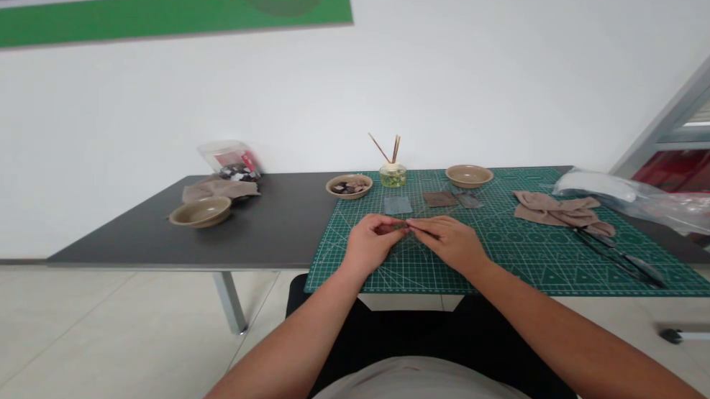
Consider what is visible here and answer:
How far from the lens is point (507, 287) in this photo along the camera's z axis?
0.904ft

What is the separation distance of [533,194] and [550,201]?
3.9 centimetres

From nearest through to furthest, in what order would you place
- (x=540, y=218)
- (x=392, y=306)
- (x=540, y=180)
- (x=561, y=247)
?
(x=561, y=247) → (x=540, y=218) → (x=540, y=180) → (x=392, y=306)

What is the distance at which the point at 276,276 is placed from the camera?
1.234 m

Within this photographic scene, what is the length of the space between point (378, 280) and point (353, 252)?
0.083 meters

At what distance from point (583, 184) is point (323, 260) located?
1.951ft

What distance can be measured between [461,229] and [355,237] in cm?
16.4

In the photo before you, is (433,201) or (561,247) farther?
(433,201)

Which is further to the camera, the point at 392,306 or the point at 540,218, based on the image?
the point at 392,306

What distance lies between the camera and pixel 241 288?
1.197 meters

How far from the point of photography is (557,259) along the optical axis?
33.1 cm

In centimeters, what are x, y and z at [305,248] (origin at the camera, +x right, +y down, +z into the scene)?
(-11.7, 16.0, 58.4)

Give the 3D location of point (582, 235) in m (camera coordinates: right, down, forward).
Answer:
(0.409, 0.087, 0.352)

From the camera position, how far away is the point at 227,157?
0.709 m

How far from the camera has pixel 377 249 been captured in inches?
13.42

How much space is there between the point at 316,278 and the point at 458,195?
0.381 metres

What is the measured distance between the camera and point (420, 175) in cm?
61.7

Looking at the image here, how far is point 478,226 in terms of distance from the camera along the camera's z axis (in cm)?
41.6

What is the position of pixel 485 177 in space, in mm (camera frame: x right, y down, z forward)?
(327, -72, 518)

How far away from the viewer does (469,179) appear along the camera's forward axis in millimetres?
530

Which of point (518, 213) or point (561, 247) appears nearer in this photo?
point (561, 247)

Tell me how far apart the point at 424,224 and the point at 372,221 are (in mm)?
86

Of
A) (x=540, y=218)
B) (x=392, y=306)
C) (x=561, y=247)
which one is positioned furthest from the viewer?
(x=392, y=306)
